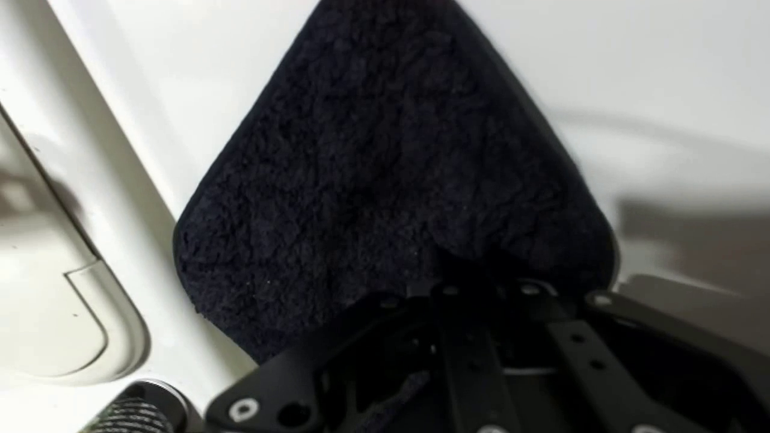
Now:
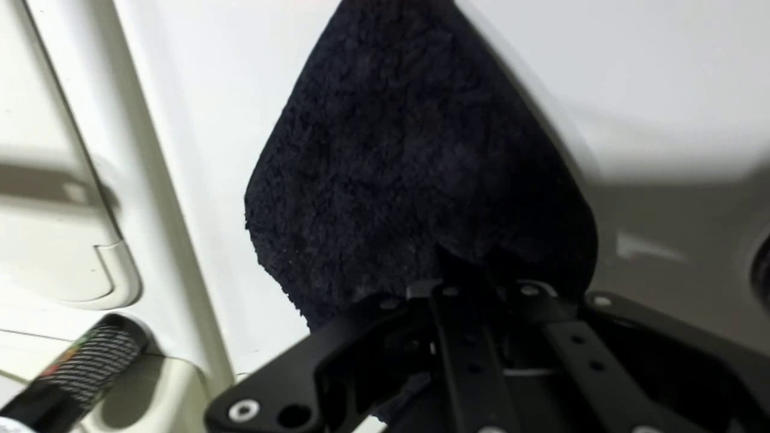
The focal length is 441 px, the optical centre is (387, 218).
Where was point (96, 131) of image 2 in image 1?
[17, 90]
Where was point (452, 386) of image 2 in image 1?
on the gripper
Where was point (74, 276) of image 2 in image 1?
[58, 335]
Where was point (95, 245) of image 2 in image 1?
[65, 273]
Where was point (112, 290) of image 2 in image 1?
[106, 342]
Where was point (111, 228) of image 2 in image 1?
[79, 242]
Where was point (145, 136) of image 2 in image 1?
[77, 74]
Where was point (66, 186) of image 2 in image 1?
[5, 190]
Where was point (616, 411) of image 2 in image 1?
on the gripper
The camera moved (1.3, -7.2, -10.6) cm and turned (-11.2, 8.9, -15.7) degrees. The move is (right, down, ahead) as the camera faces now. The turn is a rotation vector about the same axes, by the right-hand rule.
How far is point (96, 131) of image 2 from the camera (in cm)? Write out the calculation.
Same point in image 1: (17, 90)
Lens distortion: small
With the camera's turn undone = (17, 90) rotated by (11.2, -8.9, 15.7) degrees = (-95, -182)
Disparity in y = -182 - 131 = -313 px
Pixels from centre = -182 - 218 = -400 px
Depth = (focal length · move down - pixels from centre · move ahead) / disparity = (441 · (-7.2) - (-400) · (-10.6)) / (-313) = (-3175.2 - 4240) / (-313) = -7415.2 / (-313) = 23.7 cm
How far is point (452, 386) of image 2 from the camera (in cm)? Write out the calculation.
Same point in image 1: it moves with the camera, so can't triangulate
Depth by eye ≈ 8.2 cm
